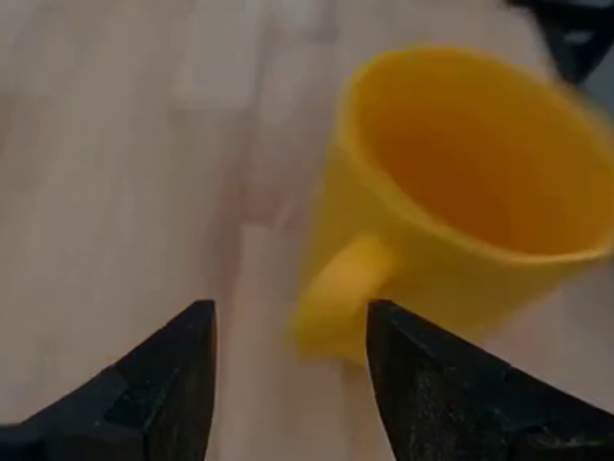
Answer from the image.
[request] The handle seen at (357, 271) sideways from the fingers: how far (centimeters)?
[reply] 1.8 to the right
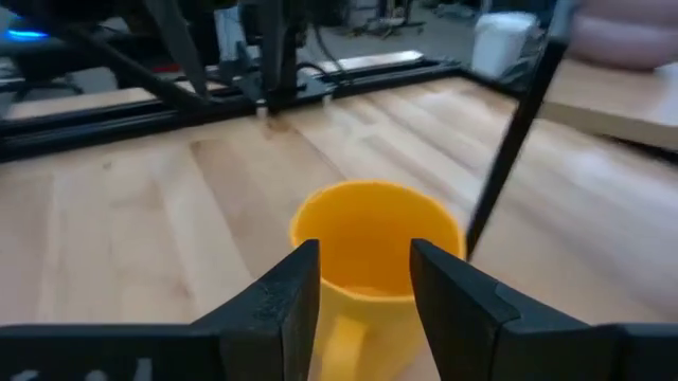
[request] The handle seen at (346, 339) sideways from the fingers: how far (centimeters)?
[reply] 0.6 to the left
